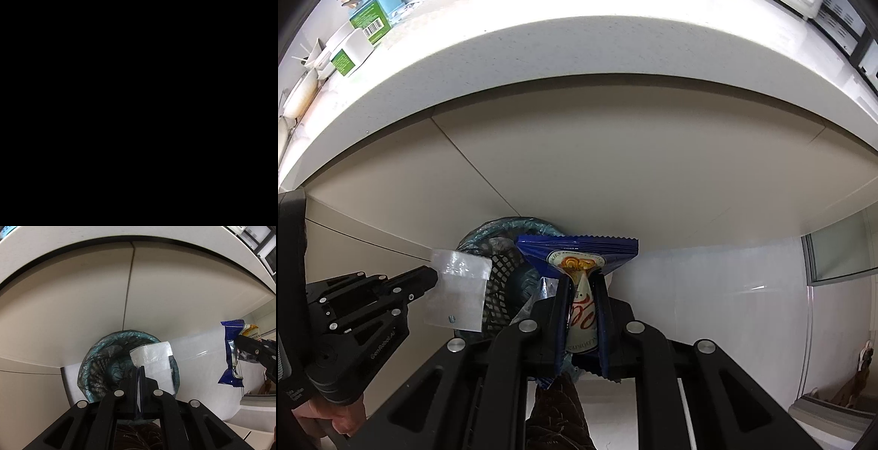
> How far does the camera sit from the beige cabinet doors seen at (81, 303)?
6.4 in.
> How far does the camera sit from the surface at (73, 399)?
26.0 in.
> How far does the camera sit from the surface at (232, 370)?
4.0 in.
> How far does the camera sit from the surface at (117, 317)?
9.8 in.
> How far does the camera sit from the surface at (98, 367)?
14.1 in.
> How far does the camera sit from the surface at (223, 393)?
34.5 in.
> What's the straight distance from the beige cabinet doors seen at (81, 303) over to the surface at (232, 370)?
8.9 in.
